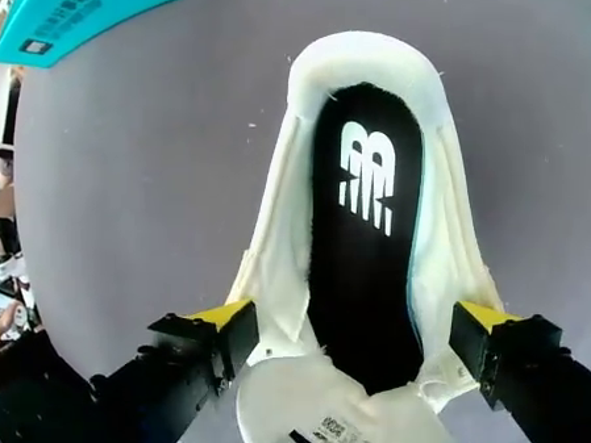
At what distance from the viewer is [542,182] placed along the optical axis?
140 millimetres

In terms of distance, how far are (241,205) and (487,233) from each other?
0.596ft

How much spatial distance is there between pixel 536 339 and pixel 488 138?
0.485 ft

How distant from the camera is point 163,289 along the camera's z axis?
0.832ft

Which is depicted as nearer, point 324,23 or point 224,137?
point 324,23

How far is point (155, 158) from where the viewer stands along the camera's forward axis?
22.4 cm

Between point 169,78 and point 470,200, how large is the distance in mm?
264

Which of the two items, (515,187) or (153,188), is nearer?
(515,187)

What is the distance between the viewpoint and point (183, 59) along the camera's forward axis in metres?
0.198

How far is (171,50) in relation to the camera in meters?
0.200

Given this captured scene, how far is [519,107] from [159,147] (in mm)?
290

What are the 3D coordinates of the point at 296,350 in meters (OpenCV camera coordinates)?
(-0.002, 0.067, 0.134)

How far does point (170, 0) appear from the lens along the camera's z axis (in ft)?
0.625

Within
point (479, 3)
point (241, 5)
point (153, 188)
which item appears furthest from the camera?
point (153, 188)

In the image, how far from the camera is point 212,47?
0.189 m

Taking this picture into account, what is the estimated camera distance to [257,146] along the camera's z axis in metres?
0.194

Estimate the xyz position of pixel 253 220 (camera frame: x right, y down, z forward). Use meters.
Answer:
(-0.032, -0.001, 0.207)
